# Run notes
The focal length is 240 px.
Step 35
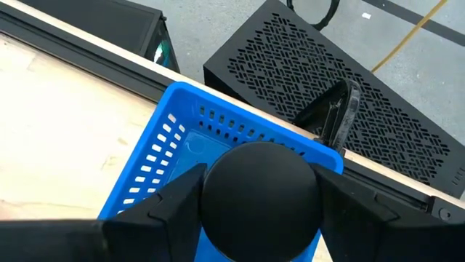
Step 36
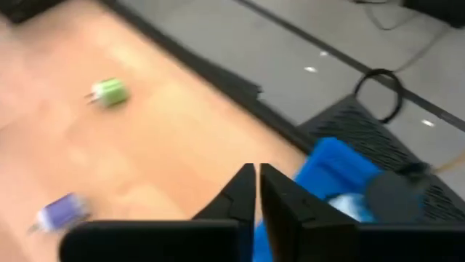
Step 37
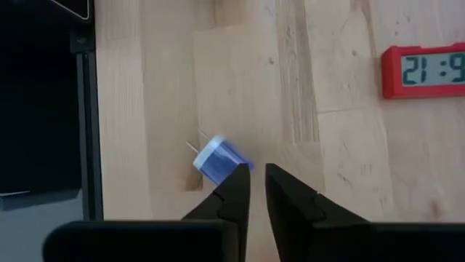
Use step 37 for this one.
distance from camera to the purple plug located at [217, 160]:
16.2 cm
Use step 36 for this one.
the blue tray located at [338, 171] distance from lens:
29.0 cm
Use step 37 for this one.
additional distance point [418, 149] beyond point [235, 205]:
9.9 cm
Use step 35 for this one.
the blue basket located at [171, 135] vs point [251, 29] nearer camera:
the blue basket located at [171, 135]
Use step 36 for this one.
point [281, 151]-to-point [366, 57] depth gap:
124.2 cm
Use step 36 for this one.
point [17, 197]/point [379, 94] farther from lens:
point [379, 94]
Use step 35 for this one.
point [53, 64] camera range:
19.7 cm
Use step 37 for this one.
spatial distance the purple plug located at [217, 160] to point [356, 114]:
10.7 cm
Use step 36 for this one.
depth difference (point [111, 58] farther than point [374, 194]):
19.5 cm
